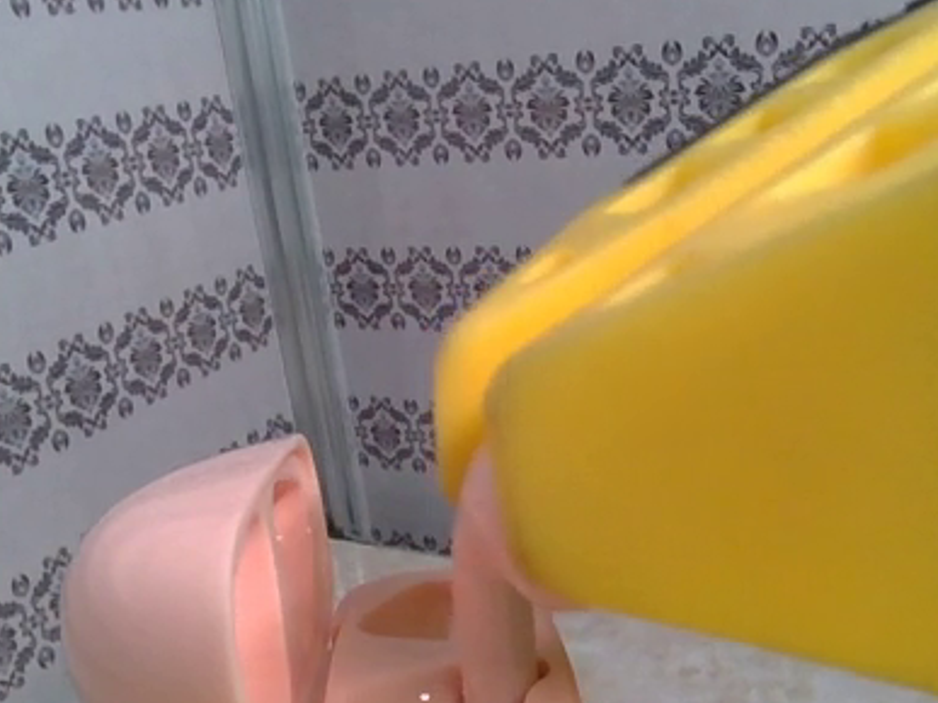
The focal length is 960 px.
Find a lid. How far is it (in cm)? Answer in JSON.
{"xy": [202, 585], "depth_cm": 7.3}
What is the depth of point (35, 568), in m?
0.625
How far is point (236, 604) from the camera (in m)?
0.073
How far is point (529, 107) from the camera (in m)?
0.670
